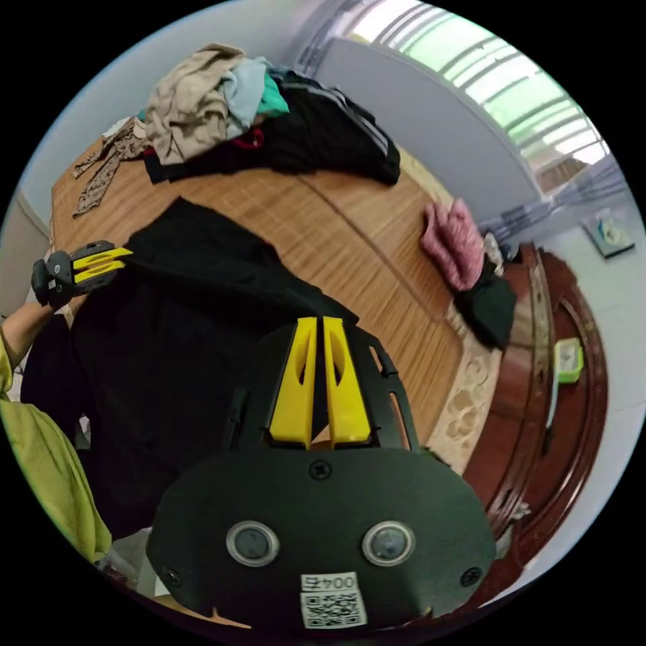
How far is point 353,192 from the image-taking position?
0.592 m

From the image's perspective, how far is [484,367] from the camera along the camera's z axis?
2.113ft

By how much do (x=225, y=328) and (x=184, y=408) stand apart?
201 mm

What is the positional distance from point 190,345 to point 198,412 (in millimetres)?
145

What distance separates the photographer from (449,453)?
1.657 ft

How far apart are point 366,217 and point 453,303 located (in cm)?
51.5

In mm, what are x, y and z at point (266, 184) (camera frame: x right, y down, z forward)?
(-185, -448, 476)

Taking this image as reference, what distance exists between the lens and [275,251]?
44.0 centimetres

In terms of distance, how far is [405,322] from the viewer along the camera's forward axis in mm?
576

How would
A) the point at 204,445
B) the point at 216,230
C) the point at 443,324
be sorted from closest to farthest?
the point at 204,445
the point at 216,230
the point at 443,324

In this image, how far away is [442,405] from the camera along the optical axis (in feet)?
1.946

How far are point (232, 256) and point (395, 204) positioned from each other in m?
0.685

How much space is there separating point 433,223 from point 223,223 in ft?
2.518

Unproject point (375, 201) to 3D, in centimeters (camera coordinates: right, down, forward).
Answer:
(20.1, -49.1, 62.7)

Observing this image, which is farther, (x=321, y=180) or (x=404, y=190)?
(x=404, y=190)

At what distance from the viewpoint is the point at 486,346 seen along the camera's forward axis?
68.3 cm

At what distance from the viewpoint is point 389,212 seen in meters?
0.642

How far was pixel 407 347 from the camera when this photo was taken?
0.565 metres

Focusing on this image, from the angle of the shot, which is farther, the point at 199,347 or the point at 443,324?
the point at 443,324

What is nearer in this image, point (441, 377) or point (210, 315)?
point (210, 315)

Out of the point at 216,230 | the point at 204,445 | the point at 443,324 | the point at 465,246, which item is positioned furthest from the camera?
the point at 443,324

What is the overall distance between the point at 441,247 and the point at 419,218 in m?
0.216

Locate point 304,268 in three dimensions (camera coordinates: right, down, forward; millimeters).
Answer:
(-53, -152, 478)
